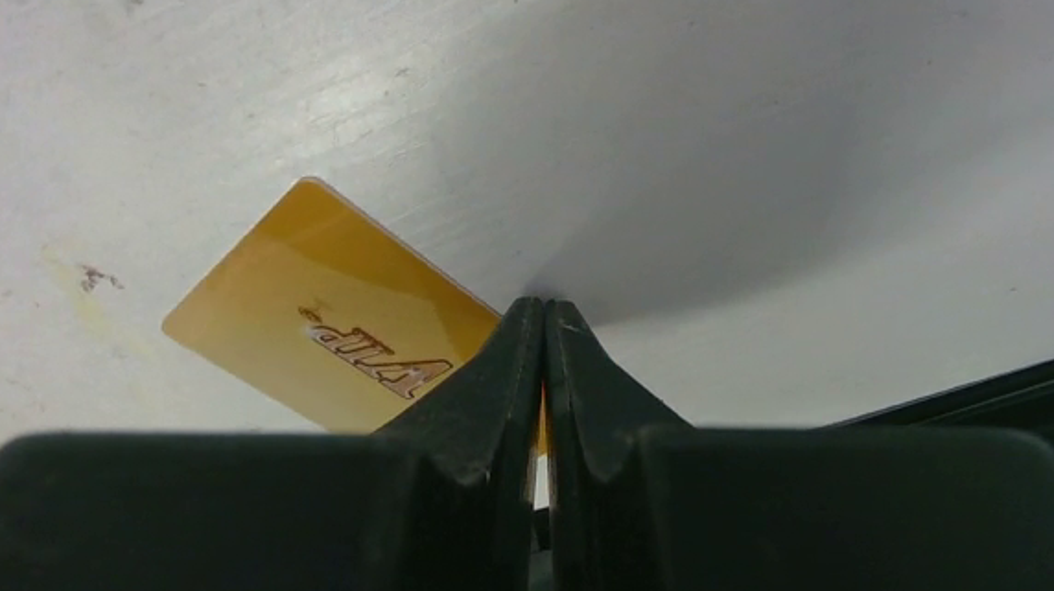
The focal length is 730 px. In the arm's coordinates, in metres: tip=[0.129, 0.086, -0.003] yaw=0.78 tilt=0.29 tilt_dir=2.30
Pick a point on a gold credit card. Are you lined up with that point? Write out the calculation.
Gold credit card: at (321, 312)
Spot straight below the gripper: (542, 309)
Offset right in the picture ≈ -0.045 m
Offset up in the picture ≈ 0.000 m
Picture right, in the arm's axes = (cos(yaw), sin(yaw)) = (cos(0.78), sin(0.78)) = (0.711, 0.703)
Picture up, in the arm's axes = (-sin(yaw), cos(yaw)) = (-0.703, 0.711)
Move = offset right × picture right + offset up × picture up = -0.045 × (0.711, 0.703) + 0.000 × (-0.703, 0.711) = (-0.032, -0.032) m
Target = tip + move = (0.129, 0.086) + (-0.032, -0.032) = (0.097, 0.054) m
Distance to move = √((-0.032)² + (-0.032)²) = 0.045 m
Lined up (within 0.02 m)? 0.045 ≥ 0.02, so no
